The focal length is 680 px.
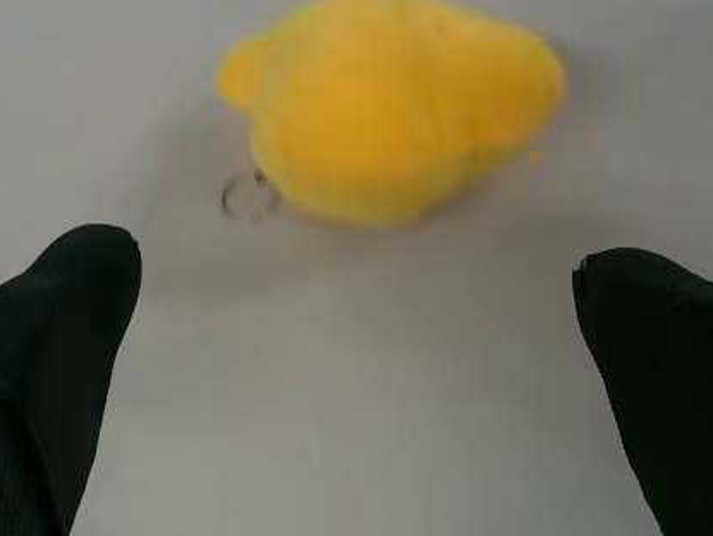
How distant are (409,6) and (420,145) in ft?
0.15

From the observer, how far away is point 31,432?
63mm

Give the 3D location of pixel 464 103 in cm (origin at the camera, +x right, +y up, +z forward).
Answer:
(3.0, 4.6, 19.0)

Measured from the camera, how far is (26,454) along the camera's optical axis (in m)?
0.06

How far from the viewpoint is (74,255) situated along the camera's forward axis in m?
0.09

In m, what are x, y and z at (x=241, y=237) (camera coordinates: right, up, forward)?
(-0.037, 0.010, 0.214)

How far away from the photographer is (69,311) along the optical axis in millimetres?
76

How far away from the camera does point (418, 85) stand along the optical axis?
185mm

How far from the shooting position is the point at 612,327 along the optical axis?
3.82 inches

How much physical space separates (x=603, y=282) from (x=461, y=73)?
0.11 m

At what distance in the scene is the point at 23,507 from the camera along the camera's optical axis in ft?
0.21

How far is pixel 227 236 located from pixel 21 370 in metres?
0.15

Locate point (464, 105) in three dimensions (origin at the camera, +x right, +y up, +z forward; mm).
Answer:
(30, 46, 190)

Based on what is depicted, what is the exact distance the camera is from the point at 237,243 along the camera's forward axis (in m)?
0.21

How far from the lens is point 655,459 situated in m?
0.09
